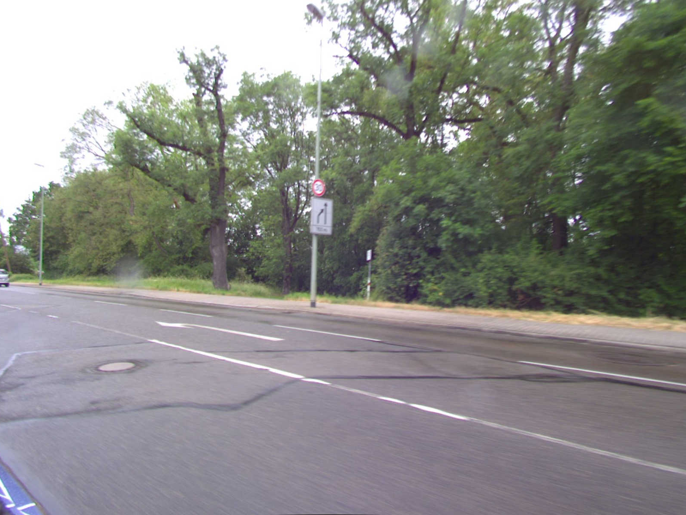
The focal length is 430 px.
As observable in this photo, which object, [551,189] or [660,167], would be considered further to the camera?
[551,189]

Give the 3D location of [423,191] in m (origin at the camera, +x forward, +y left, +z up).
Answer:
(15.66, -2.92, 2.35)

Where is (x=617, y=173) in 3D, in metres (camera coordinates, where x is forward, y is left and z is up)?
(10.93, -6.89, 2.06)

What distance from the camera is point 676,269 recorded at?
43.6 feet

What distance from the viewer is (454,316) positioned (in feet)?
40.6

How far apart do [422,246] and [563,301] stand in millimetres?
4993

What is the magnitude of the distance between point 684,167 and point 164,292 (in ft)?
74.6

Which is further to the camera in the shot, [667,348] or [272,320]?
[272,320]

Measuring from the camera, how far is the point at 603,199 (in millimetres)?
12414

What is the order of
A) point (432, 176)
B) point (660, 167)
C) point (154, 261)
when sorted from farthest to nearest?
point (154, 261), point (432, 176), point (660, 167)

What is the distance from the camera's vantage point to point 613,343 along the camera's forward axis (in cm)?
878

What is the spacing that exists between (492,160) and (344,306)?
8.11 metres

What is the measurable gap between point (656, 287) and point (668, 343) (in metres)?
5.70

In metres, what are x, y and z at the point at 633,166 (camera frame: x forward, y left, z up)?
(10.63, -7.07, 2.16)

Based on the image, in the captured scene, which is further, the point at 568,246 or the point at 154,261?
the point at 154,261

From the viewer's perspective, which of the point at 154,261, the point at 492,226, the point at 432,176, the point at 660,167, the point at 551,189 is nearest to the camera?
the point at 660,167

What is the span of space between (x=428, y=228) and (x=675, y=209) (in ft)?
24.1

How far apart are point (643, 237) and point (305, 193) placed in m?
39.0

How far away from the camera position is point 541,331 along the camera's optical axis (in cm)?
985

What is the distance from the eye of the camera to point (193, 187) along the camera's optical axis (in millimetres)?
26715

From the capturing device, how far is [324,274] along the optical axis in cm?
5277

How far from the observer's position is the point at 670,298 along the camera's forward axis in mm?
13055

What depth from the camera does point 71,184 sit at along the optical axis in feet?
127
